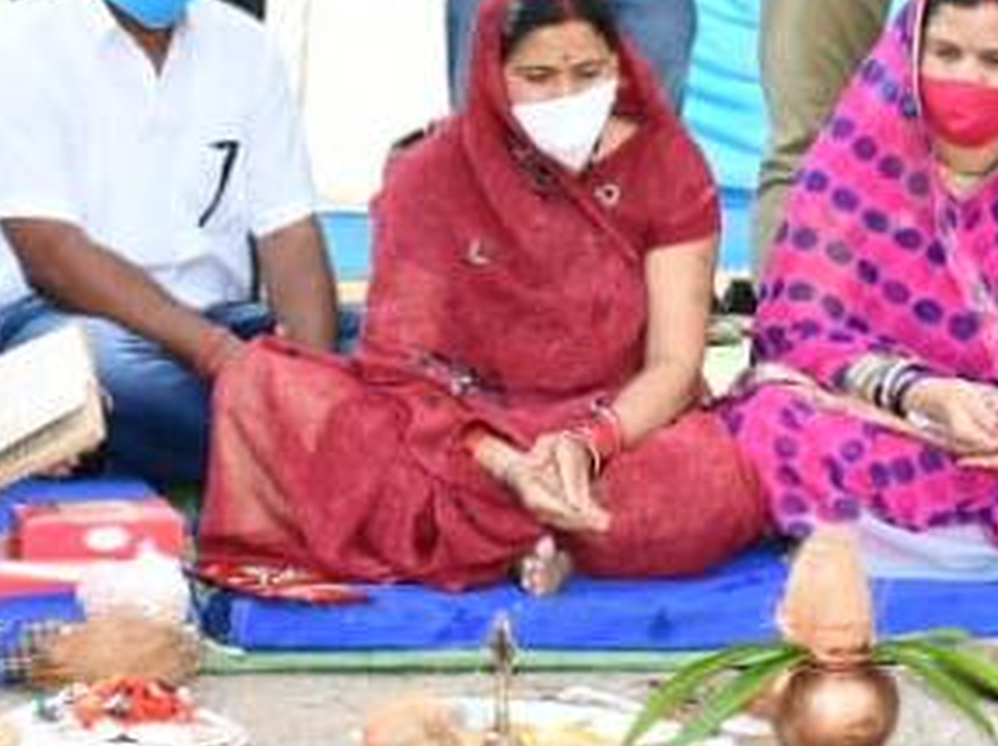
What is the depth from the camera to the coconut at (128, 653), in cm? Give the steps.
Edge pixels: (37, 650), (201, 651)
Physical size across the view ≈ 19.4 cm
Size in the image = sqrt((201 - 37)^2 + (651 - 650)^2) = 164 px
Focal length ≈ 3360 px
Distance = focal length * physical size / size in the image = 3360 * 19.4 / 164 = 397.5 cm
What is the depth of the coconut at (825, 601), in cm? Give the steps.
Edge pixels: (825, 525), (825, 662)
Physical size across the view ≈ 15.1 cm
Size in the image = 662 - 525 = 137 px
Distance = focal length * physical size / size in the image = 3360 * 15.1 / 137 = 370.3 cm
